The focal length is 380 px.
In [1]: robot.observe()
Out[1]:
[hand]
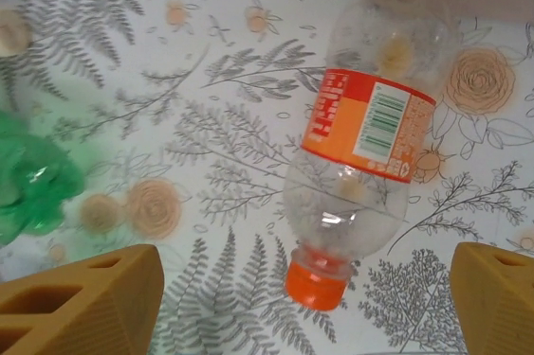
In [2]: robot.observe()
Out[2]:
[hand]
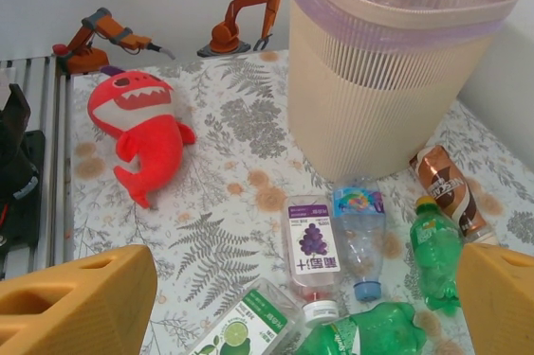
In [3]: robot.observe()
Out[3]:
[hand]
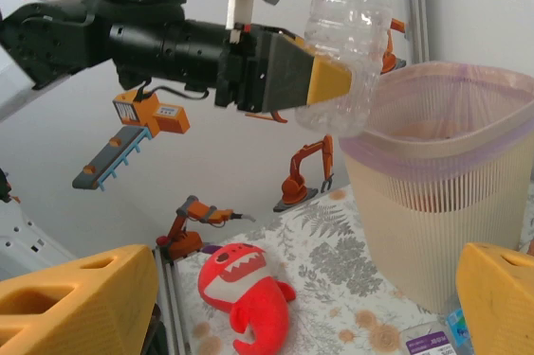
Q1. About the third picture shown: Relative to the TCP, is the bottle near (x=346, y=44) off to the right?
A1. Yes.

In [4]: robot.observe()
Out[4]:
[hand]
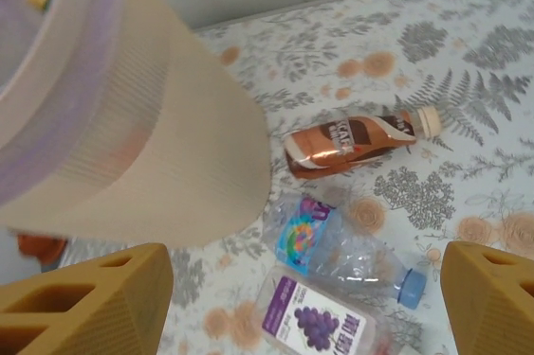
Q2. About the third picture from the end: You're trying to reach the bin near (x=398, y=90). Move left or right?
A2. The answer is right.

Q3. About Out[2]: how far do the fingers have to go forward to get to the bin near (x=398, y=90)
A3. 0.348 meters along the approach axis.

